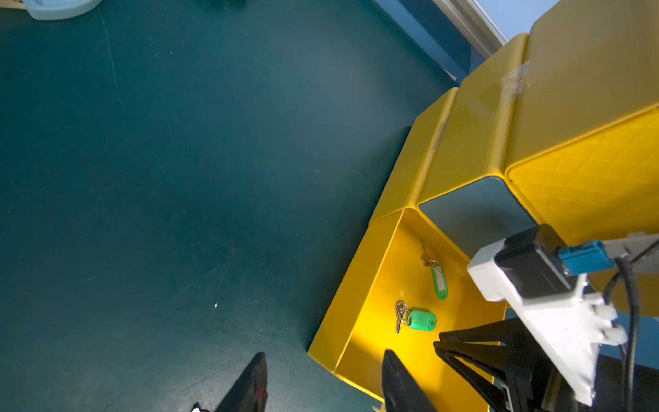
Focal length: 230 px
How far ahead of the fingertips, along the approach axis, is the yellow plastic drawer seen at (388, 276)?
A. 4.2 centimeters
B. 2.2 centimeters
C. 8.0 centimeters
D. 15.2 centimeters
D.
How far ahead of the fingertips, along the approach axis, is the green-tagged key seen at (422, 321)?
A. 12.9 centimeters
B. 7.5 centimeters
A.
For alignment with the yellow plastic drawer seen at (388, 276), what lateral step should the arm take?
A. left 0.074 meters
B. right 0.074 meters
B.
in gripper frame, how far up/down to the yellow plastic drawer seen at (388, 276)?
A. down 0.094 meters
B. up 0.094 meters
A.
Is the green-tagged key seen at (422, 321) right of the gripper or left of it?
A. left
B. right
B.
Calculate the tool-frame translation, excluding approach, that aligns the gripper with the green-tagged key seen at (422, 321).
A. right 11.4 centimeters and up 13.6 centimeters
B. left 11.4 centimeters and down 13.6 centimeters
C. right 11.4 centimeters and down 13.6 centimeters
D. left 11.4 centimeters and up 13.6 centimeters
C.
